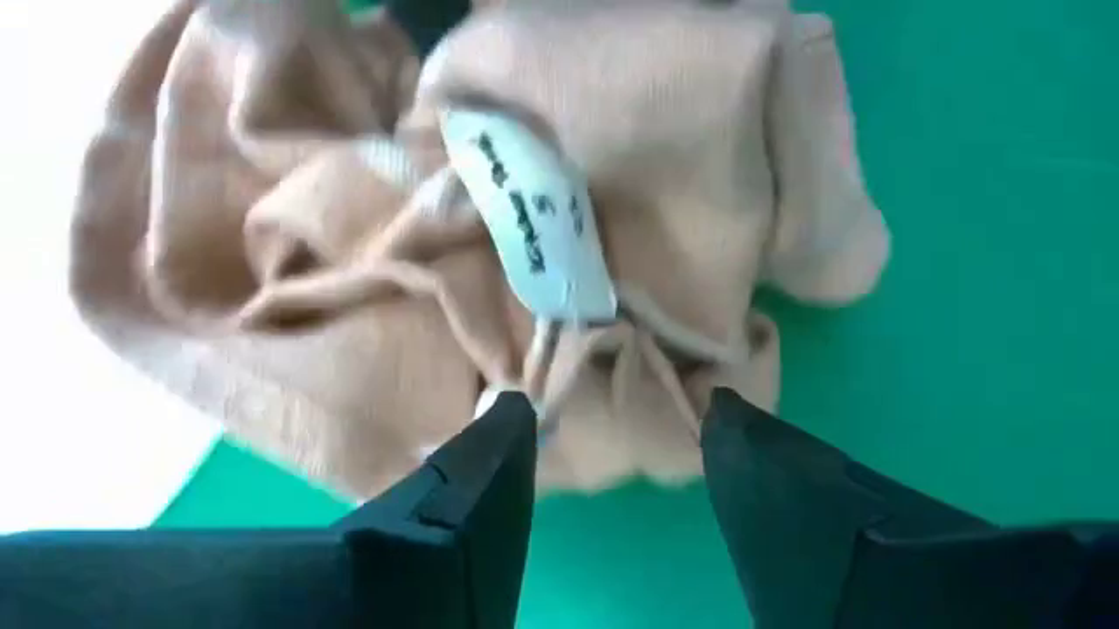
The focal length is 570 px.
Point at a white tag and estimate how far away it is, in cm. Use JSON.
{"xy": [527, 189], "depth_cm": 10.9}
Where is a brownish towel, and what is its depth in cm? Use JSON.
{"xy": [289, 280], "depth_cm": 14.6}
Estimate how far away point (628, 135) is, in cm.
11.2
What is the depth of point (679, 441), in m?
0.146
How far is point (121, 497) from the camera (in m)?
0.188
